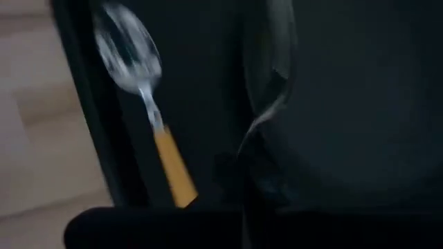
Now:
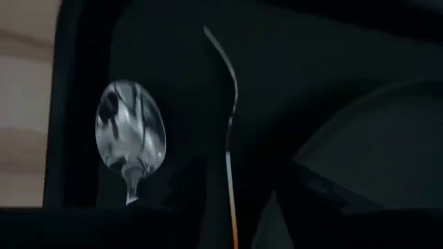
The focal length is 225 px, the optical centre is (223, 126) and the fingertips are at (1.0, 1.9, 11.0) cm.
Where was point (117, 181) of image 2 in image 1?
[133, 100]
